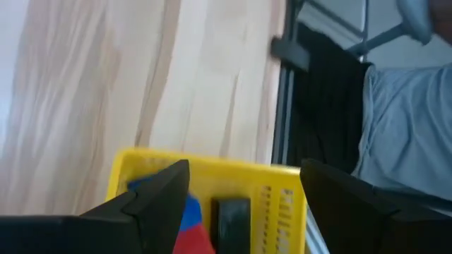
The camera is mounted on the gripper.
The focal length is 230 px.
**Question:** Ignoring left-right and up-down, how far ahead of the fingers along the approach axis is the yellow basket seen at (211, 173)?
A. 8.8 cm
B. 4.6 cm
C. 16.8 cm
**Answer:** A

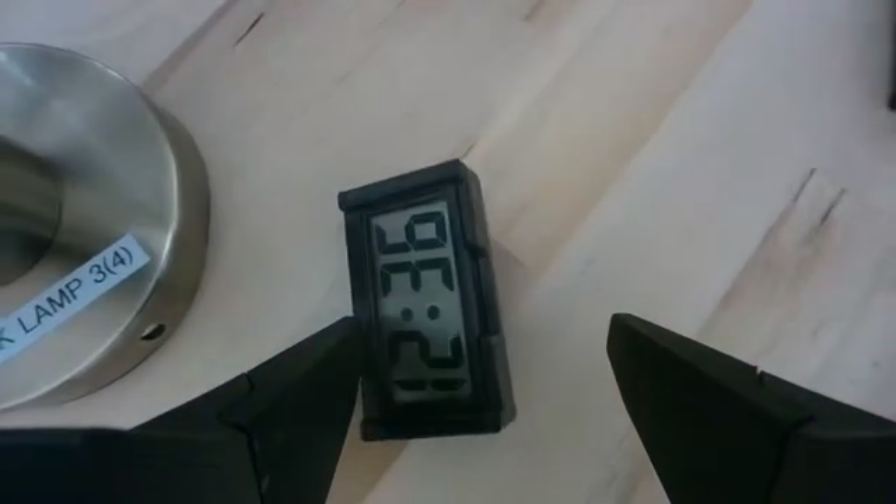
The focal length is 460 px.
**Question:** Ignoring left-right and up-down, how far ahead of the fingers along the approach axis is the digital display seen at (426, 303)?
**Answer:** 0.7 cm

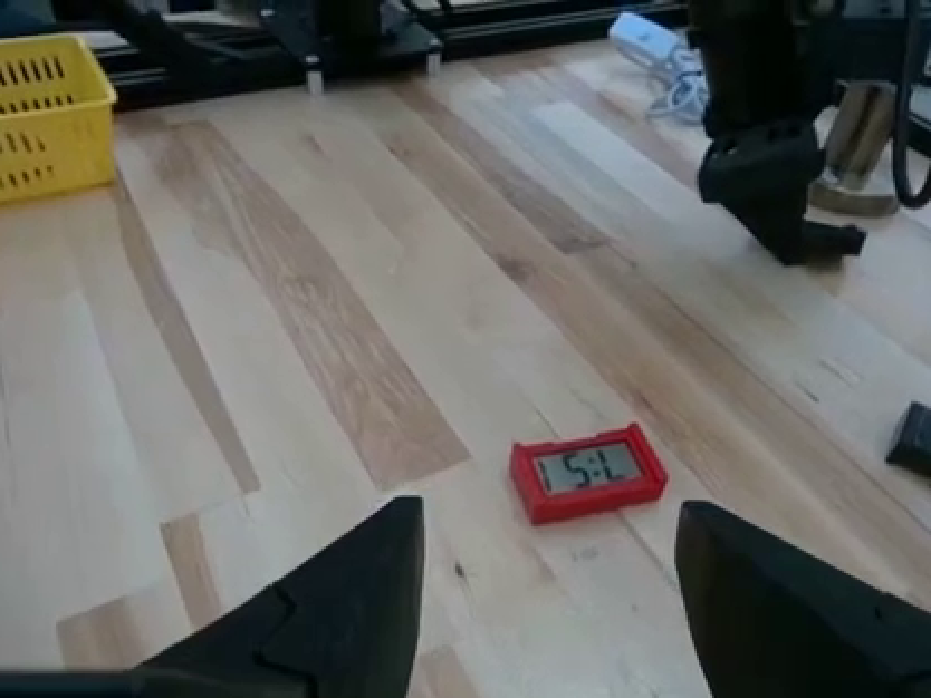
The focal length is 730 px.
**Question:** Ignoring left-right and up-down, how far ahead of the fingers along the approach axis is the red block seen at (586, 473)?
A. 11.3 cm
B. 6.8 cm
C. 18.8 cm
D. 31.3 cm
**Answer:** C

